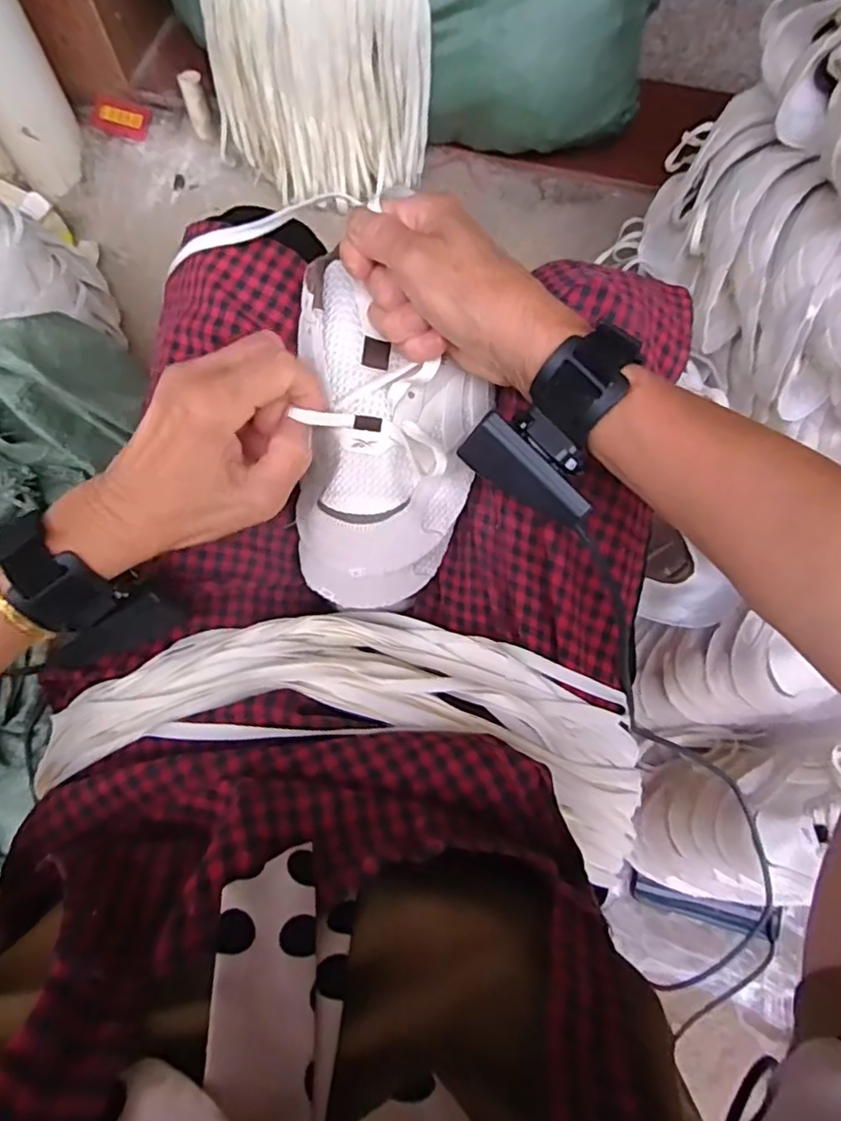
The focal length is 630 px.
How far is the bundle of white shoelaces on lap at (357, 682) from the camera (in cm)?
35.7
